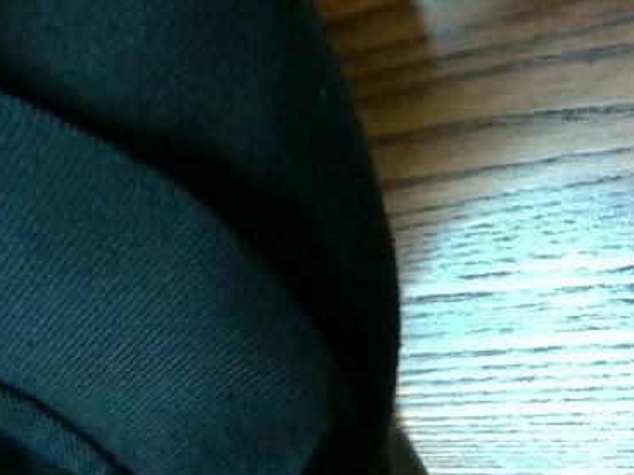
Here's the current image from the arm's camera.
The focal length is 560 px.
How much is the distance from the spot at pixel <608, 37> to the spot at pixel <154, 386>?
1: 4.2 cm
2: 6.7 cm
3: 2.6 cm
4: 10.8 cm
4: 10.8 cm
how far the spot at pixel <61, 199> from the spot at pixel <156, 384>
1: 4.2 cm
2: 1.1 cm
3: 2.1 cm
1: 4.2 cm
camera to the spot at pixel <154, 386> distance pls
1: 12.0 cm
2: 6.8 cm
1: 12.0 cm
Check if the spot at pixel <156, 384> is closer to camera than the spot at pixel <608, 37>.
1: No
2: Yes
1: No
